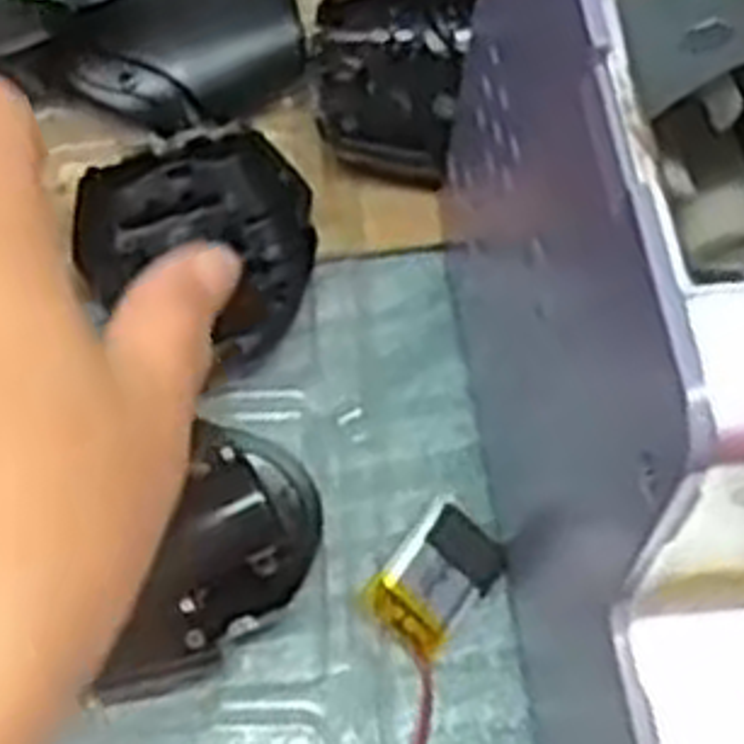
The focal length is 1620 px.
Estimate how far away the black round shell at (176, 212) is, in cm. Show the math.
Opposite edges: (232, 128), (232, 375)
Actual span ~ 5.7 cm
Span in pixels = 375 - 128 = 247 px
Distance from the camera = focal length * actual span / span in pixels = 1620 * 5.7 / 247 = 37.4 cm
